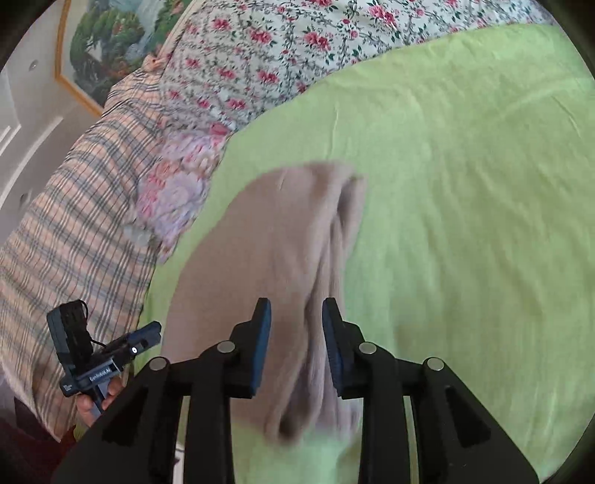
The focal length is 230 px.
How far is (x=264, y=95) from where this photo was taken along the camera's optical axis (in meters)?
0.466

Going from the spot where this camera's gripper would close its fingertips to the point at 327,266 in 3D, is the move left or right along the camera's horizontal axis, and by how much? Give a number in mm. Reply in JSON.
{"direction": "right", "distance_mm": 24}

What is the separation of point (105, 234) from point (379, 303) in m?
0.703

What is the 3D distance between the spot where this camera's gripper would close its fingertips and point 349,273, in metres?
0.089

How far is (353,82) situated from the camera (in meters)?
0.331

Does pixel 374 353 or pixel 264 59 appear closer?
pixel 374 353

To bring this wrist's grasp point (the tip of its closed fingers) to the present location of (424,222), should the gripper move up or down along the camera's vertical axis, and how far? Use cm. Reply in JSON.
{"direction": "up", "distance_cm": 5.7}

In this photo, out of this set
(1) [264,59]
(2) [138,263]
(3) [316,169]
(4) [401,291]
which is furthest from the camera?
(2) [138,263]

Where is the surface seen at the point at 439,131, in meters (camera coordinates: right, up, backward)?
(0.179, 0.141, -0.216)

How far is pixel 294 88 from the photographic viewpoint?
0.449 metres

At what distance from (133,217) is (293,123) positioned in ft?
1.825

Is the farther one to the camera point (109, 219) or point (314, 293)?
point (109, 219)

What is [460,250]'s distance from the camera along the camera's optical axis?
5.68 inches

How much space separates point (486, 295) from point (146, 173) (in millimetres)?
849

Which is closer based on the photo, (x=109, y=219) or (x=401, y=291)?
(x=401, y=291)

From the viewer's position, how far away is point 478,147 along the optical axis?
168 mm

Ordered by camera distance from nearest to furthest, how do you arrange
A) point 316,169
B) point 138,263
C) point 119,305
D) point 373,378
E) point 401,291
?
point 373,378 → point 401,291 → point 316,169 → point 119,305 → point 138,263

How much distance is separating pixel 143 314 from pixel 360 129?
62.6 centimetres

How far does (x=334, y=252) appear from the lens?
0.615 ft

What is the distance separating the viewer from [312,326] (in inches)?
6.05

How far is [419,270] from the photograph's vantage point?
6.44 inches

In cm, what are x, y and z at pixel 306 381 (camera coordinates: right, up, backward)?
(0.8, -9.2, -13.5)

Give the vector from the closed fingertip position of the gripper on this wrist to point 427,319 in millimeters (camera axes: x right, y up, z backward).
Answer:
(94, -17, -10)

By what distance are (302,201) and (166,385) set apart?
0.191 meters

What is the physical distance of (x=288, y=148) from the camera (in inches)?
15.85

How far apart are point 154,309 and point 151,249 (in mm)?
238

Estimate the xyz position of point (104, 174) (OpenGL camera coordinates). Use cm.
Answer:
(-57.7, 21.6, -48.6)
